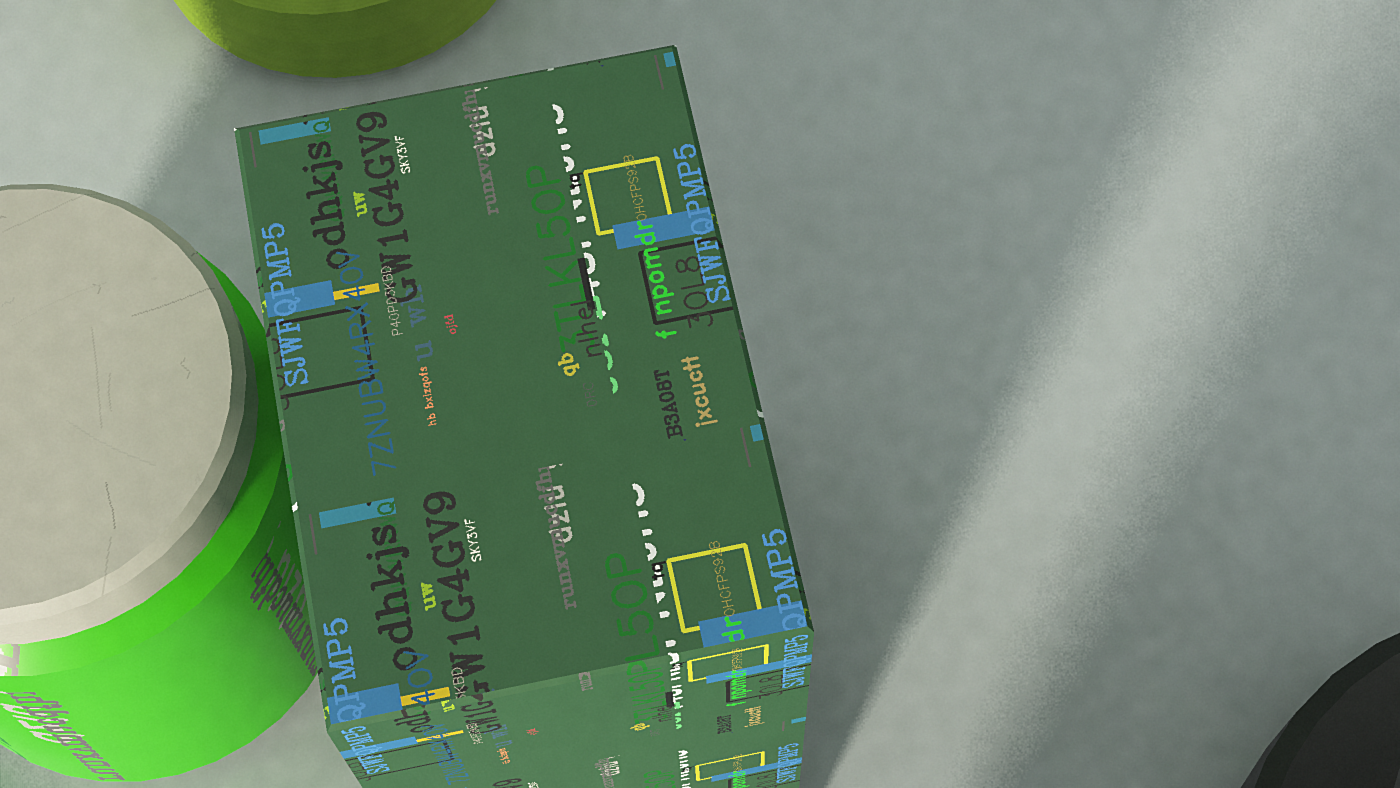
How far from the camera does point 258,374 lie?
42.1 centimetres

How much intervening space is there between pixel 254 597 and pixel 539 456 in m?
0.106

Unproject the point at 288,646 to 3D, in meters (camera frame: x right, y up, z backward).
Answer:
(-0.078, -0.048, -0.460)

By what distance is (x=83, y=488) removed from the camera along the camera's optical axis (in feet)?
1.299

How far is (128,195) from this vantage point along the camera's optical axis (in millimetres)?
532

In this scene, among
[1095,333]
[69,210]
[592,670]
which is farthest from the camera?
[1095,333]

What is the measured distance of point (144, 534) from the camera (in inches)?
15.47

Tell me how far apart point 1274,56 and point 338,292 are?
0.267 metres

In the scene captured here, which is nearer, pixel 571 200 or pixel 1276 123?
pixel 571 200

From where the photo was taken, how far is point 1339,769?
44.5 centimetres

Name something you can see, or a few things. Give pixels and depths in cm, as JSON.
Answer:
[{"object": "box", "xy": [527, 439], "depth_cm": 34.4}]

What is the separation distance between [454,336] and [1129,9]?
9.79 inches

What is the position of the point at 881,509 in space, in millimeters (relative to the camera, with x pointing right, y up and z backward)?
(38, -24, -502)

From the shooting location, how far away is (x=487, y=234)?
356 mm

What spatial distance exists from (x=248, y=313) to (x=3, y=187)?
4.7 centimetres

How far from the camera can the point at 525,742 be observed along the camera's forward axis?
35.5 centimetres

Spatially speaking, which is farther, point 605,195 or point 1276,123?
point 1276,123

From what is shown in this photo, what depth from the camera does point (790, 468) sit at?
506 millimetres
